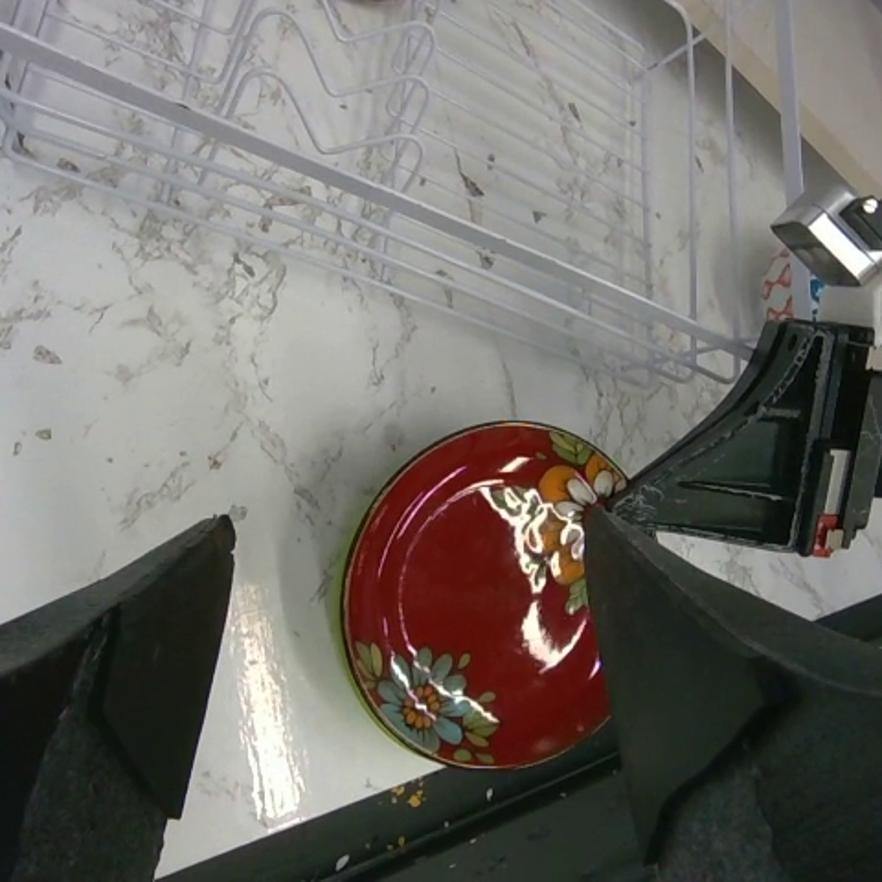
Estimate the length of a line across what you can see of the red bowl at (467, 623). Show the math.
True size ≈ 15.5 cm
Edge pixels: (469, 765), (490, 425)
Size in pixels = √((490 − 469)² + (765 − 425)²) = 341 px
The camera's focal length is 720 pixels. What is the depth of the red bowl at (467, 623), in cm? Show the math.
Distance from the camera = focal length × true size / size in pixels = 720 × 15.5 / 341 = 32.7 cm
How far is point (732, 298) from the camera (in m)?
0.55
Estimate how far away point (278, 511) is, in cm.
33.8
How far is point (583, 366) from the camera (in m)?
0.45
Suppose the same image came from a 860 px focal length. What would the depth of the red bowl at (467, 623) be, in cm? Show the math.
Distance from the camera = focal length × true size / size in pixels = 860 × 15.5 / 341 = 39.1 cm
